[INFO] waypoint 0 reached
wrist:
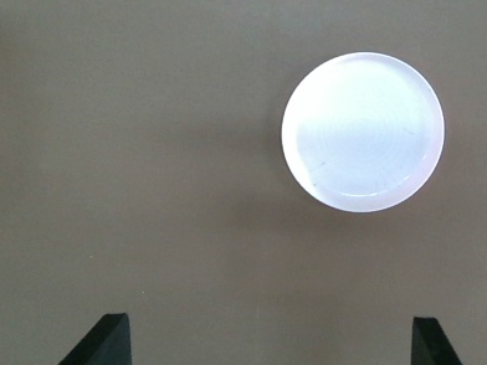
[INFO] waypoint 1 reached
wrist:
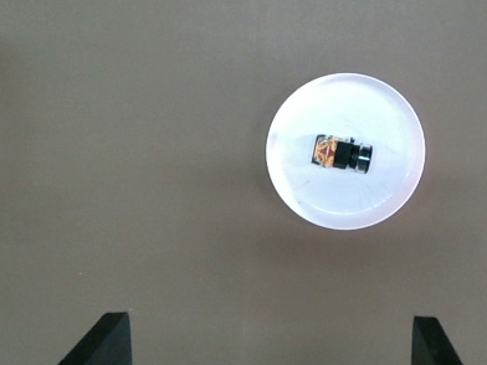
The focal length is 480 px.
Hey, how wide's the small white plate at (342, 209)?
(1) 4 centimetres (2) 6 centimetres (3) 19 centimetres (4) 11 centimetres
3
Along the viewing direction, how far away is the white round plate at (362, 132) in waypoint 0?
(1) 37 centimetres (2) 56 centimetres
2
